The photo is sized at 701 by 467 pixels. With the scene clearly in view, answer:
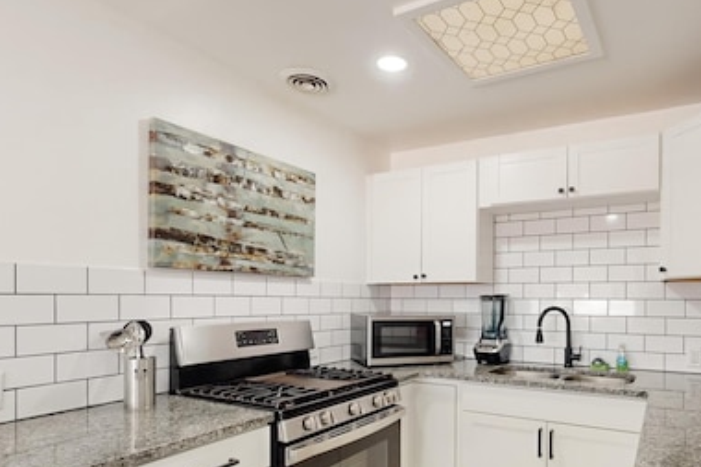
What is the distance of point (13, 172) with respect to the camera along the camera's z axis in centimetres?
175

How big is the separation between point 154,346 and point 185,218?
0.53m

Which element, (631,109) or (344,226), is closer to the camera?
(631,109)

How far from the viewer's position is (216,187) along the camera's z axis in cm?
232

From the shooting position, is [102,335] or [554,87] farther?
[554,87]

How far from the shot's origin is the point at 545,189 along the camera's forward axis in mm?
2700

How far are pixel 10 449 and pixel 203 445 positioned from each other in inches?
18.4

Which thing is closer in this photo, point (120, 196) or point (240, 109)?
point (120, 196)

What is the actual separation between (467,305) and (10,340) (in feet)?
7.82

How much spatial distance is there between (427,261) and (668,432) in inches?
72.3

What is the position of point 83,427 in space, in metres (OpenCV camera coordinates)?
(-0.79, 0.59, 1.55)

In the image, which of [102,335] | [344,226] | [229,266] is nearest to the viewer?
[102,335]

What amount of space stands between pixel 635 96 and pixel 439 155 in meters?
1.27

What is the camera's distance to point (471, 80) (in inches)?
95.4

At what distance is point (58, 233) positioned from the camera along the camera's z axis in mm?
1835

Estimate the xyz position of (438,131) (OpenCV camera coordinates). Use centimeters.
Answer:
(56, -61, 319)

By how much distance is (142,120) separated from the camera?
2.13 m

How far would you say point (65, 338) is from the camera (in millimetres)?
1781

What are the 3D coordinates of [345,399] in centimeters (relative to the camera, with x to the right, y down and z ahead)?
(-1, 67, 197)

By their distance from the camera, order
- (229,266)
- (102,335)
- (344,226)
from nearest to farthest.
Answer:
(102,335) < (229,266) < (344,226)

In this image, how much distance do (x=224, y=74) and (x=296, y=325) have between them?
1228 millimetres

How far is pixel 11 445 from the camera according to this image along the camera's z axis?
1.38 m

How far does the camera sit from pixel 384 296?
11.4 feet
